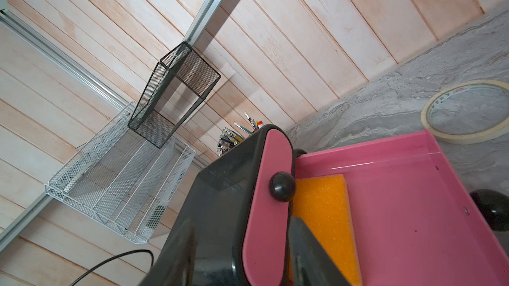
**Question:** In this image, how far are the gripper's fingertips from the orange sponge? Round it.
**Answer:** 8 inches.

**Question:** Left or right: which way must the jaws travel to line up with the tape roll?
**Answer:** Right, that's it.

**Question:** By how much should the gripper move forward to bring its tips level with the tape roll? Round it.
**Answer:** That'd be 5 inches.

